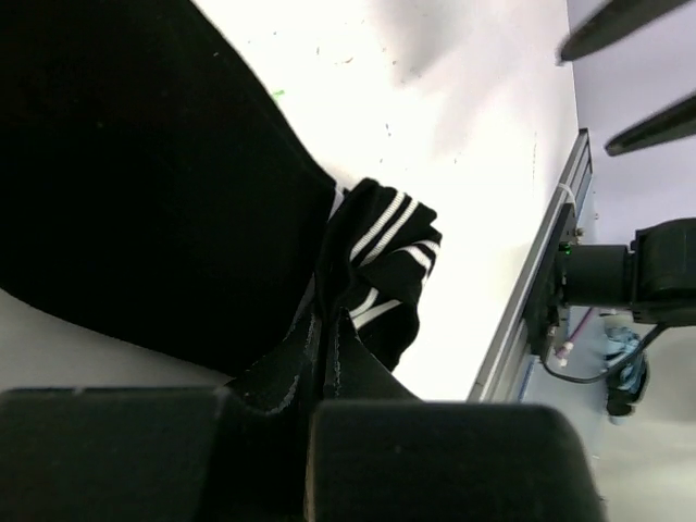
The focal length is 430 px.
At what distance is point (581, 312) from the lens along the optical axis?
0.55 metres

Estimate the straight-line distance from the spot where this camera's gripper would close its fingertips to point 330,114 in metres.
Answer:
0.08

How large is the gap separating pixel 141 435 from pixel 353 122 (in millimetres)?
162

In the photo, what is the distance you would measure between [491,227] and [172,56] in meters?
0.25

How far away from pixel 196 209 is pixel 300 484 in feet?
0.26

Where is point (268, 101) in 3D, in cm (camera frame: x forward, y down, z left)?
(13.5, -5.2, 2.5)

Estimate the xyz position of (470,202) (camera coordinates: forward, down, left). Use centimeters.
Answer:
(27.6, -4.0, -8.1)

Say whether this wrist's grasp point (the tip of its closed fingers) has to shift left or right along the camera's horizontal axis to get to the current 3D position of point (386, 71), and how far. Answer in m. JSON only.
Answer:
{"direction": "right", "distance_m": 0.024}

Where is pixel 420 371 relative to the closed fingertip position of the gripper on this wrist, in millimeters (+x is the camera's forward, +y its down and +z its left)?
(76, 39, -45)

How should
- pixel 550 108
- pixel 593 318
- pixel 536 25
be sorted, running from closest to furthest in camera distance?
pixel 536 25 → pixel 550 108 → pixel 593 318

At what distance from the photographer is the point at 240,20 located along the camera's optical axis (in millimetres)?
129

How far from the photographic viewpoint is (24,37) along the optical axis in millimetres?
85

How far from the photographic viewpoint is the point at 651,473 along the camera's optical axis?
936mm

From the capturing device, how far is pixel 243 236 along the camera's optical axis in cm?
12.8

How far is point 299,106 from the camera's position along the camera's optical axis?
0.491 feet

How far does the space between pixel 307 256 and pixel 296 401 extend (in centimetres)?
8.2

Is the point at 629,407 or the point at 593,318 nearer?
the point at 593,318

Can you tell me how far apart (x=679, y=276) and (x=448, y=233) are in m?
0.23

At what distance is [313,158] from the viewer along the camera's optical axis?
0.16 m

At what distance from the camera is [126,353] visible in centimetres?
10.4

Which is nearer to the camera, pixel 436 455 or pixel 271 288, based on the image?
pixel 436 455

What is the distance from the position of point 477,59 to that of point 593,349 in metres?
0.59

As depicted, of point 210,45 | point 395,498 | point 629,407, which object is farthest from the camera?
point 629,407

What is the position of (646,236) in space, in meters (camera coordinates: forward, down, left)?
(0.383, -0.025, -0.273)

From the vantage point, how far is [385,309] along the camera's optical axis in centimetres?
15.0

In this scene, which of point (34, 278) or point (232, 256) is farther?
point (232, 256)

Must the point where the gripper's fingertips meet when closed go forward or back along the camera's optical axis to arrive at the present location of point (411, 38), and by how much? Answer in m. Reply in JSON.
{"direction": "forward", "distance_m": 0.063}
